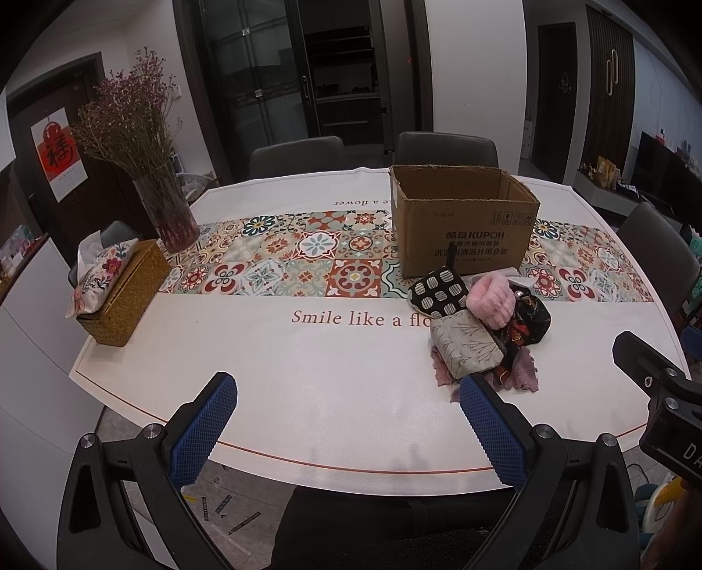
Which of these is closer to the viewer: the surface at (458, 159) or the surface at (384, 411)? The surface at (384, 411).
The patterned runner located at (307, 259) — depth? 53.7 cm.
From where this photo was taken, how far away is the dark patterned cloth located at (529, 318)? 31.7 cm.
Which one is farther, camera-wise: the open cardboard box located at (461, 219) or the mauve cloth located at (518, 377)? The open cardboard box.
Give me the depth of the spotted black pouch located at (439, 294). 38.1 cm.
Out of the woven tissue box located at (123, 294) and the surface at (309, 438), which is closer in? The surface at (309, 438).
